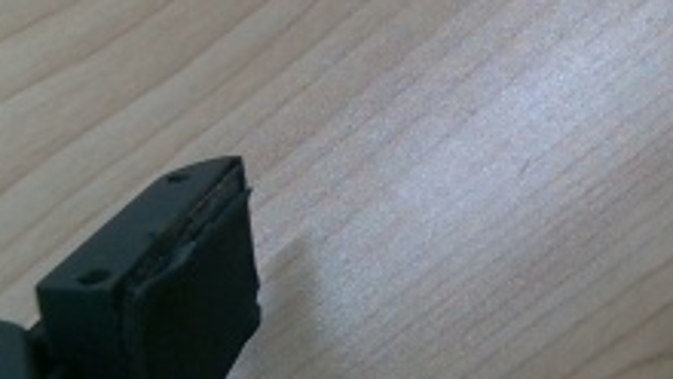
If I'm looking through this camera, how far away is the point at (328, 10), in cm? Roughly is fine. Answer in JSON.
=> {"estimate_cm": 14}
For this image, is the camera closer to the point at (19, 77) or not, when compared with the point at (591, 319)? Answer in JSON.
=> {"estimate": false}
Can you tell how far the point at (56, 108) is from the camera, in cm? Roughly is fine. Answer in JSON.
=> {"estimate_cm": 14}
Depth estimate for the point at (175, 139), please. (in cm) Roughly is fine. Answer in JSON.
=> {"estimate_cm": 13}
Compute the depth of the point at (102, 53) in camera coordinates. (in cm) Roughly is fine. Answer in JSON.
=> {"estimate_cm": 14}
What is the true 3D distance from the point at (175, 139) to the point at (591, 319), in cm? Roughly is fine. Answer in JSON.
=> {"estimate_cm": 8}
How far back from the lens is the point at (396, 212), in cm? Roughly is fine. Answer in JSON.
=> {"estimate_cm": 12}
